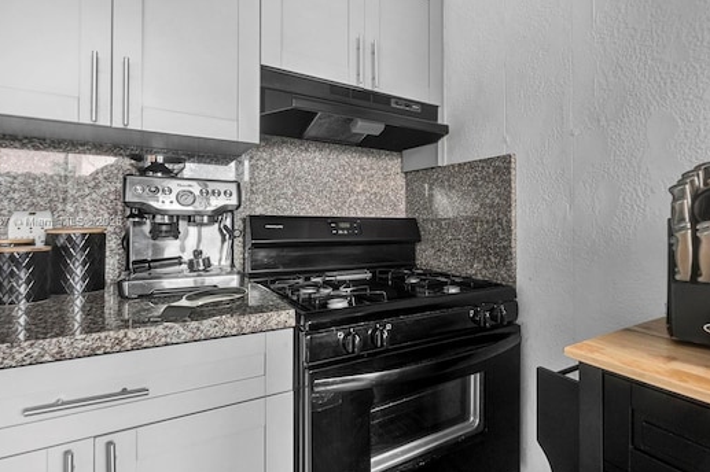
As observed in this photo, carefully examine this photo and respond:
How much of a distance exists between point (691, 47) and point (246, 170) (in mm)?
1607

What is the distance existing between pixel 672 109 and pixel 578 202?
38 centimetres

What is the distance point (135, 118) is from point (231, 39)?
0.42 meters

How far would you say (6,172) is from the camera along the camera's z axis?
1.36 metres

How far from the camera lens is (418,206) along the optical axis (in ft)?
6.62

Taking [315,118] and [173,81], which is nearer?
[173,81]

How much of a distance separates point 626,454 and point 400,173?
5.33 feet

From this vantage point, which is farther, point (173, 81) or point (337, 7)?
point (337, 7)

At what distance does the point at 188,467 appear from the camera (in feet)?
3.28

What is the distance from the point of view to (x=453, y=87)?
178cm

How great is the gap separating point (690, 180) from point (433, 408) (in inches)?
39.6

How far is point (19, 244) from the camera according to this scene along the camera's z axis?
4.19 feet

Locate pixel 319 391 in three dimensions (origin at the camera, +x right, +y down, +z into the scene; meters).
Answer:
(-0.09, 0.43, 1.09)

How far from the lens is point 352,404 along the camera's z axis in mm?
1123

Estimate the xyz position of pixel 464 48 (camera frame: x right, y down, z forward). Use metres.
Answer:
(0.52, -0.88, 1.72)

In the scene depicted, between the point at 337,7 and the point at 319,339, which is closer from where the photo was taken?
the point at 319,339

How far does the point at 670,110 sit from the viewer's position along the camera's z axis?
3.31 feet

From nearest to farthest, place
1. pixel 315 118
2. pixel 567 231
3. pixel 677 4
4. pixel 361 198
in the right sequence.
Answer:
pixel 677 4 → pixel 567 231 → pixel 315 118 → pixel 361 198

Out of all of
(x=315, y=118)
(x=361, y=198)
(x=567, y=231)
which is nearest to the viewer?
(x=567, y=231)

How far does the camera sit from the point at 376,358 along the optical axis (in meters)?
1.17

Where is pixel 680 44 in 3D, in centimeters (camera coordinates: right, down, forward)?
(92, -54, 98)

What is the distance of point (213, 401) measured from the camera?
40.1 inches

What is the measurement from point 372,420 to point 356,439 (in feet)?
0.35
